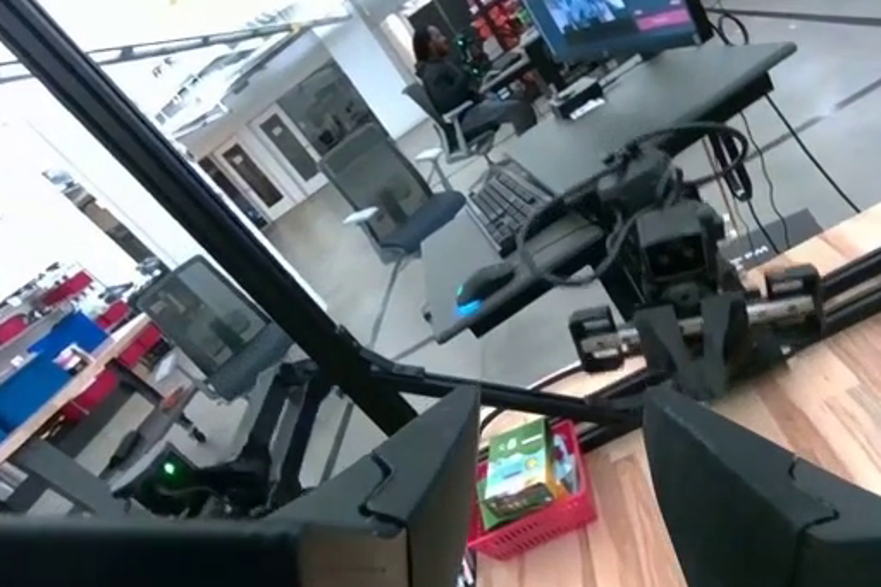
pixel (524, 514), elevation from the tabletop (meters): 0.06
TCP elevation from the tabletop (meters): 0.39
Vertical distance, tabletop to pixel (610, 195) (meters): 0.29
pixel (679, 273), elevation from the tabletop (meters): 0.23
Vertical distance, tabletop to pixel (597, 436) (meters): 0.02
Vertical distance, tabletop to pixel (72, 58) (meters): 0.62
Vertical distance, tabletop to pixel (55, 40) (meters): 0.63
